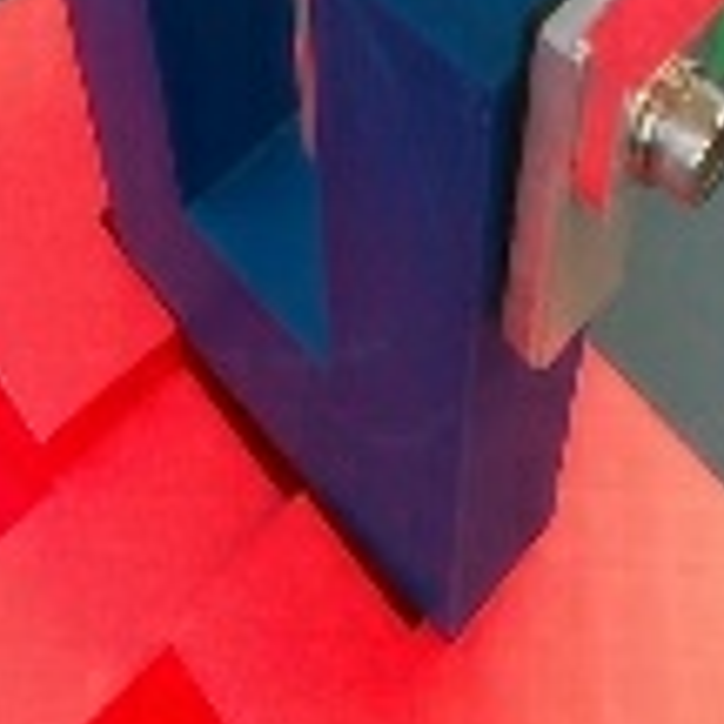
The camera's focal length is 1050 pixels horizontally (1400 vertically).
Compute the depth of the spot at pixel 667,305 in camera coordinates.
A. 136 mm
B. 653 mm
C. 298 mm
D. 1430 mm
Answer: C
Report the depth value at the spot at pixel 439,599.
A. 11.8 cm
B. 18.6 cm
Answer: B
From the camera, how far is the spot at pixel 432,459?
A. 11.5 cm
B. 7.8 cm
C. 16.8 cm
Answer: C
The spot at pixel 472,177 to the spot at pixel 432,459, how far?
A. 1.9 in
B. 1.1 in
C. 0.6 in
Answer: A
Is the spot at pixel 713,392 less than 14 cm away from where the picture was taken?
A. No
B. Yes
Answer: A
